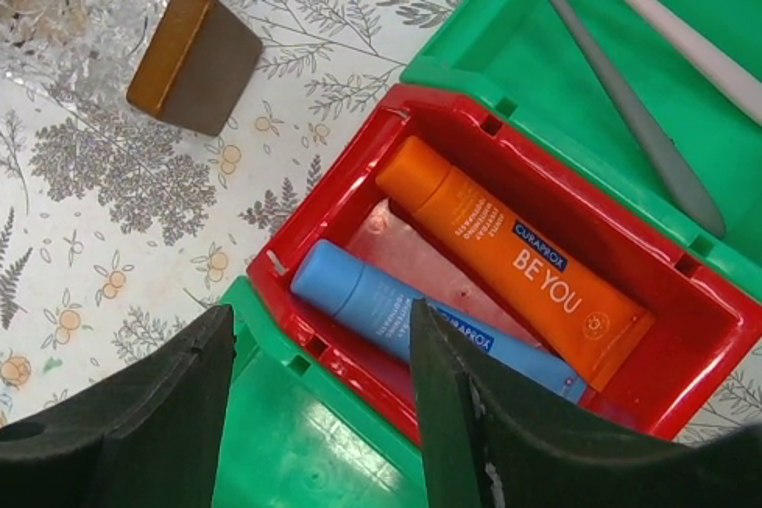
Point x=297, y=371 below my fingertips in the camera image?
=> Yes.
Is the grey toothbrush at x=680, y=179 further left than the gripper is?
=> No.
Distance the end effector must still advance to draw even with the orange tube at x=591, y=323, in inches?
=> 2.8 in.
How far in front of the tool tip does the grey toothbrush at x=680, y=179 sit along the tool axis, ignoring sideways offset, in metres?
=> 0.122 m.
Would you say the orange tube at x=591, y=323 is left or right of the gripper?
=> Right.
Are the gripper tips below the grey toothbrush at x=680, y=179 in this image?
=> Yes.
